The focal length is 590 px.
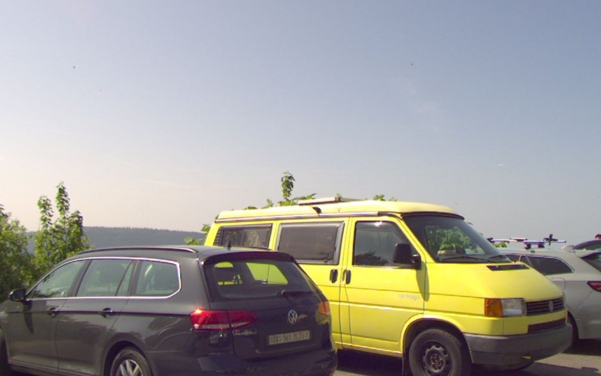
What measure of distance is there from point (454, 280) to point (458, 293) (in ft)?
0.41

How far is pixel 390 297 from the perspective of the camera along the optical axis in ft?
21.0

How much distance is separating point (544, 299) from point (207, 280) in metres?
3.52

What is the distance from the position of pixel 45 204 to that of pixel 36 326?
369 inches

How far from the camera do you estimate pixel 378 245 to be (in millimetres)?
7433

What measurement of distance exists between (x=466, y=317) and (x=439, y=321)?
1.69ft

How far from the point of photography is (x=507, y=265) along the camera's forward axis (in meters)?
6.38

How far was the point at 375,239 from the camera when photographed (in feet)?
24.0

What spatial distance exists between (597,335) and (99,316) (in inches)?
264

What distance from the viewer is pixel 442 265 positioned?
6.07 meters

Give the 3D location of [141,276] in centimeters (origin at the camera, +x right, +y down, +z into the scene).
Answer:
(-138, 74, 497)

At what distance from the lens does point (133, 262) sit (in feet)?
16.4

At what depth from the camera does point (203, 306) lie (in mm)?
4299

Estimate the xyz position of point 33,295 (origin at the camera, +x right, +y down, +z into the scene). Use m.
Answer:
(-2.87, 1.11, 6.08)

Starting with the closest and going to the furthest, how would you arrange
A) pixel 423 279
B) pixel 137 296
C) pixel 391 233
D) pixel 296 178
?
1. pixel 137 296
2. pixel 423 279
3. pixel 391 233
4. pixel 296 178

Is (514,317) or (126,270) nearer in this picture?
(126,270)

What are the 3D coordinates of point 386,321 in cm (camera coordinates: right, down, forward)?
(93, 140, 641)

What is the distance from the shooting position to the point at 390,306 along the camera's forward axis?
639cm

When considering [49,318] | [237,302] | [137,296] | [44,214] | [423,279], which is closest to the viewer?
[237,302]

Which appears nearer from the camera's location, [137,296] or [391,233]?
[137,296]

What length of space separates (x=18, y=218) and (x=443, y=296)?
36.0 ft

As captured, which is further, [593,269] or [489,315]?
[593,269]

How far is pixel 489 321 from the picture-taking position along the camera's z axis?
5662mm
